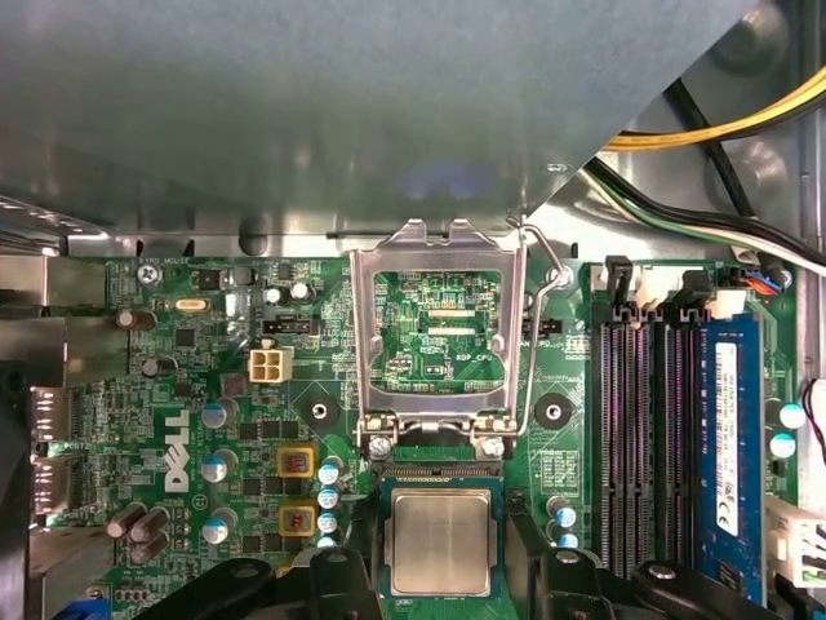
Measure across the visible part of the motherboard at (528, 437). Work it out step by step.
Actual span ≈ 23.2 cm
Edges: (49, 439), (794, 436)
Span in pixels = √((794 − 49)² + (439 − 436)²) = 745 px
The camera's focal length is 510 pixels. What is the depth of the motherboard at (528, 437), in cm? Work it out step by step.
Distance = focal length × actual span / span in pixels = 510 × 23.2 / 745 = 15.9 cm
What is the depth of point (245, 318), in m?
0.165
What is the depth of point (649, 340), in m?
0.162
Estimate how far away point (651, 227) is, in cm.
17.2
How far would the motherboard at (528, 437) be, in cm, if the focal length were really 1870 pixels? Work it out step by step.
Distance = focal length × actual span / span in pixels = 1870 × 23.2 / 745 = 58.2 cm
